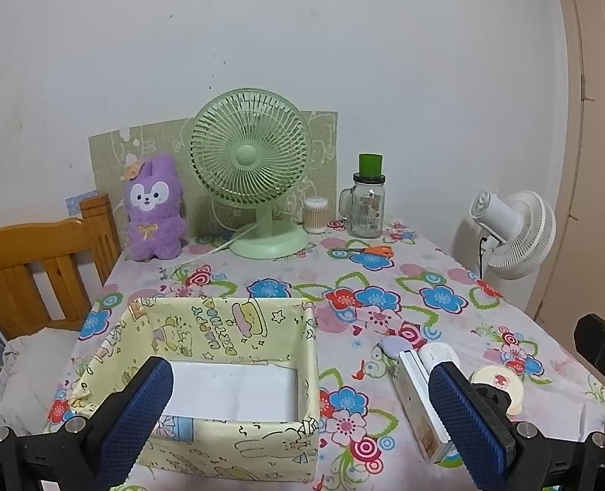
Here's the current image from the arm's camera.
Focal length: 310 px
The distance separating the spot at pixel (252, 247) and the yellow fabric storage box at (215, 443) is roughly 46.8 centimetres.
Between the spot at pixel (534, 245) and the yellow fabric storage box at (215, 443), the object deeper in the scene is the spot at pixel (534, 245).
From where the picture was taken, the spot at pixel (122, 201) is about 64.4 centimetres away.
